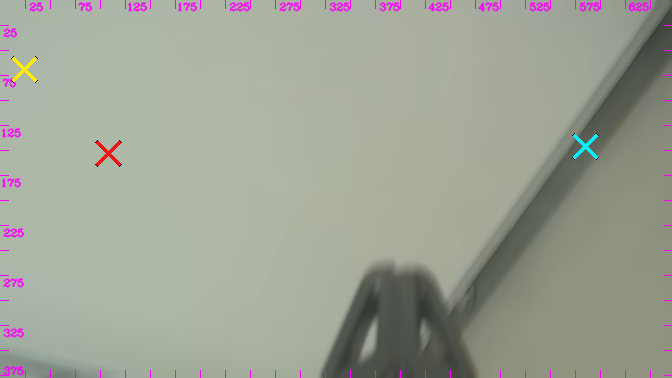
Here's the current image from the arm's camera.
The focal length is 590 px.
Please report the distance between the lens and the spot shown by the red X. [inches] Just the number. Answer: 32.4
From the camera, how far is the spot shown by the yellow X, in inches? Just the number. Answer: 30.0
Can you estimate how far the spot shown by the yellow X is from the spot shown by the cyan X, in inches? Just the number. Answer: 30.6
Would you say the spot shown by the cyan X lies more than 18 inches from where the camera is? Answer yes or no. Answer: yes
